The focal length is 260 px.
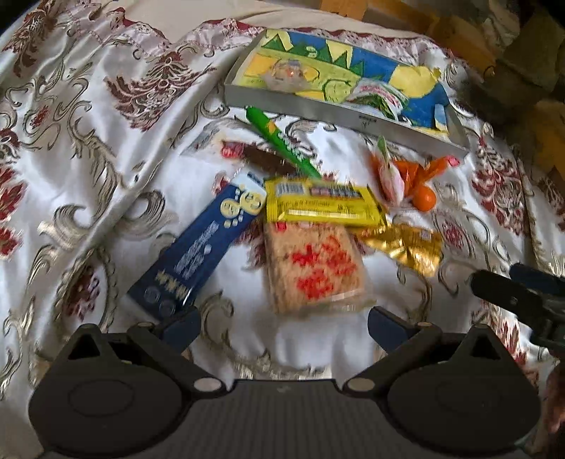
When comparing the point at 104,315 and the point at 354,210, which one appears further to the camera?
the point at 354,210

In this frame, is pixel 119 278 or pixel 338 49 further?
pixel 338 49

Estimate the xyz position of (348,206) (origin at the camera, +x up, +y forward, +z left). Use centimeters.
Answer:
(3.4, 22.6, -5.6)

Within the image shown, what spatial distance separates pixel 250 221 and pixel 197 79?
0.643 feet

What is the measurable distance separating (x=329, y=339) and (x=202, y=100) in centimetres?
30.0

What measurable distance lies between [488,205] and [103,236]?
1.617 feet

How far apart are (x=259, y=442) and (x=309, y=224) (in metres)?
0.194

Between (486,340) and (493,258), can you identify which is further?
(493,258)

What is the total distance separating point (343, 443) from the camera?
0.039 meters

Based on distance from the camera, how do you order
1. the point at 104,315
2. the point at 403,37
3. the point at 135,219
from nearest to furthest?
the point at 104,315 → the point at 135,219 → the point at 403,37

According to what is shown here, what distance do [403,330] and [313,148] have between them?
230 millimetres

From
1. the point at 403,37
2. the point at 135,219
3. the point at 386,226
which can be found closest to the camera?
the point at 135,219

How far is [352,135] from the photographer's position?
0.990 feet

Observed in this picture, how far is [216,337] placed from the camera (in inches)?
6.56

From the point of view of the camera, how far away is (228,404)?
50 millimetres

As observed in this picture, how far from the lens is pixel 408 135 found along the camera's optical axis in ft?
0.972

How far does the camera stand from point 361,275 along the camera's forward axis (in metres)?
0.204

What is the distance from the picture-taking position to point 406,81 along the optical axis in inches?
15.78

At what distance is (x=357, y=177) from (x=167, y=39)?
16.77 inches

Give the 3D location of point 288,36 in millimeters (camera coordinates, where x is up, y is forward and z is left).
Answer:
(402, 385, -6)

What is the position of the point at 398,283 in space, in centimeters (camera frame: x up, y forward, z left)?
(-3.6, 22.7, -10.6)

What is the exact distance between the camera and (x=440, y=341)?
0.258 feet

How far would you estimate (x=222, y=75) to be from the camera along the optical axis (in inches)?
11.32
